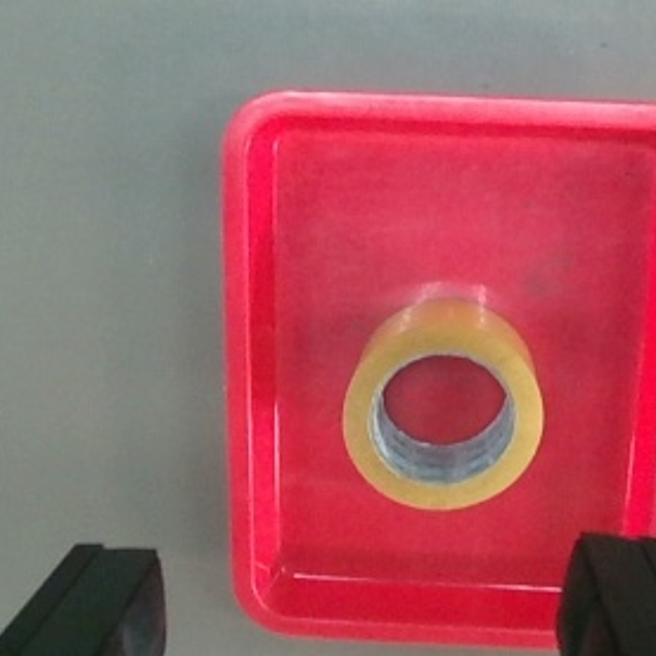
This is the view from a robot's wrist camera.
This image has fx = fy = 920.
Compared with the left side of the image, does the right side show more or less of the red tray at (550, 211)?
more
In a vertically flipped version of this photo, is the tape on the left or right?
right
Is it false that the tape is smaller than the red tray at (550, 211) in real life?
no
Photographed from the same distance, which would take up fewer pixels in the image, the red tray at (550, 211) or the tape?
the tape
